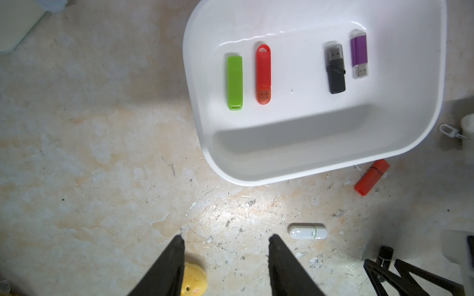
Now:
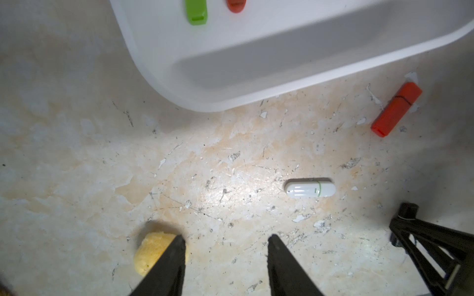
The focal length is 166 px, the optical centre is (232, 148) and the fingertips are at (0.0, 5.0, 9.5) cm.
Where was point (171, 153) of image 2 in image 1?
[201, 197]
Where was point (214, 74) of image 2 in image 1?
[243, 144]
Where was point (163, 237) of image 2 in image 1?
[189, 267]
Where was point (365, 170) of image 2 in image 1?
[350, 219]
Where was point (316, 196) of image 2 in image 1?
[312, 238]
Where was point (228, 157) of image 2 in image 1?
[246, 203]
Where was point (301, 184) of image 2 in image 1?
[301, 228]
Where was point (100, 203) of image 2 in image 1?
[137, 235]
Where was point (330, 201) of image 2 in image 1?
[322, 242]
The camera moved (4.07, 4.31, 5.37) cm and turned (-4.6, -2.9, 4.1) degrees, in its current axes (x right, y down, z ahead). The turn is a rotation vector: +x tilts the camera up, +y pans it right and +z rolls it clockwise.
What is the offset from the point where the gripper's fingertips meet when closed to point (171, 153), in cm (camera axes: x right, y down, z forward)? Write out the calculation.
Match in image 1: (201, 197)
Lens distortion: small
Corrected for the turn = (201, 197) rotated by (4.6, 2.9, -4.1) degrees = (213, 184)
Shift in x = 213 - 171 = 42 px
Pixels from centre = 213 - 232 = -19 px
Depth = (focal length * move right - pixels from centre * move ahead) / shift = (166 * 4.07 - (-19) * 5.37) / 42 = (675.62 - (-102.03)) / 42 = 777.65 / 42 = 18.5 cm
Right of the camera = (x - centre x) * depth / focal length = (171 - 232) * 18.5 / 166 = -6.8 cm
Down from the camera = (y - centre y) * depth / focal length = (153 - 148) * 18.5 / 166 = 0.6 cm
From the fingertips = (right, down, depth) - fingertips = (-6.8, 0.6, 18.5) - (0.0, 5.0, 9.5) = (-6.8, -4.4, 9.0) cm
Between the fingers? no
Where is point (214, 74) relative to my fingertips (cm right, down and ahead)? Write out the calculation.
Match in image 1: (243, 144)
Lens distortion: small, but non-square pixels can throw off triangulation
Depth by eye ~ 16.3 cm
Right of the camera ~ -1.8 cm
Down from the camera ~ -6.8 cm
From the fingertips = (right, down, depth) - fingertips = (-1.8, -6.8, 16.3) - (0.0, 5.0, 9.5) = (-1.8, -11.8, 6.8) cm
Between the fingers? no
